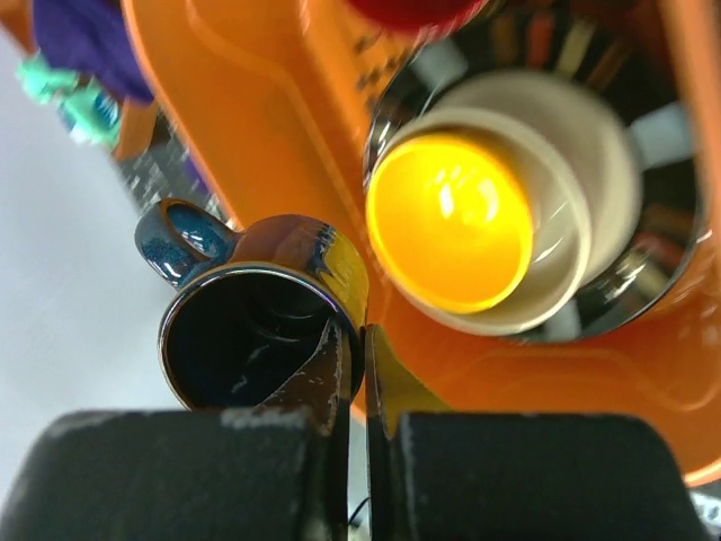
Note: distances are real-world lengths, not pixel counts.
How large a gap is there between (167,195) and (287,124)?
413 mm

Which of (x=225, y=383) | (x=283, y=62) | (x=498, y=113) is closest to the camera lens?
(x=225, y=383)

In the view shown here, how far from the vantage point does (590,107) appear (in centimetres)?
23.7

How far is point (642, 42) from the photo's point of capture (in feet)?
0.695

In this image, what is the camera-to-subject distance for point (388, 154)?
0.271m

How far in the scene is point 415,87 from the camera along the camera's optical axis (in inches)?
11.61

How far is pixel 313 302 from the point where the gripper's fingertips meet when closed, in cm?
3.7

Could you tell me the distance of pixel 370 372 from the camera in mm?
100

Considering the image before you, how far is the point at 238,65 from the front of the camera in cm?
32.8

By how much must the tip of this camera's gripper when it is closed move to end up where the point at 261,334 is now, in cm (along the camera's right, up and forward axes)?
(-4.0, -0.5, 3.0)

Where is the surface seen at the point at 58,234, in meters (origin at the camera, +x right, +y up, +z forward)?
(-0.507, 0.067, 0.721)

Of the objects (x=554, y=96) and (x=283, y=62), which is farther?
(x=283, y=62)

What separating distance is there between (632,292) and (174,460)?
0.302 metres

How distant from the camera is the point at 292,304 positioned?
0.182m

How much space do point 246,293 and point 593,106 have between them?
8.14 inches

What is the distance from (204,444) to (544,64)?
27.2cm

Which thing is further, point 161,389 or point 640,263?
point 161,389

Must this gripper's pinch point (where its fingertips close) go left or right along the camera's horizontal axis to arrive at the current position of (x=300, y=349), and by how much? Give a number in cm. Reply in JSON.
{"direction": "left", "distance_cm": 2.5}

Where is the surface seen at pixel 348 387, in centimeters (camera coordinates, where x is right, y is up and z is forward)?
(-0.3, -2.3, 9.2)

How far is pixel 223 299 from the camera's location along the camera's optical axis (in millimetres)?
161

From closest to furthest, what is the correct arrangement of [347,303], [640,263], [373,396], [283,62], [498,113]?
[373,396]
[347,303]
[498,113]
[640,263]
[283,62]

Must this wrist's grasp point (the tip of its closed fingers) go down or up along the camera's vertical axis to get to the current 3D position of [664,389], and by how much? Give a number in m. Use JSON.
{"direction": "down", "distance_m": 0.051}

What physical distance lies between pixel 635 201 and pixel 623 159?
0.026 m

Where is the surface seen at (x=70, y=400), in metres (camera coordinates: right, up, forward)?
(-0.514, -0.219, 0.761)

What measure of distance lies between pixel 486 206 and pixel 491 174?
0.081 ft

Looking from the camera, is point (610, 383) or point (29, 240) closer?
point (610, 383)

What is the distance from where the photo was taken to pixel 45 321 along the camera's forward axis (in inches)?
28.33
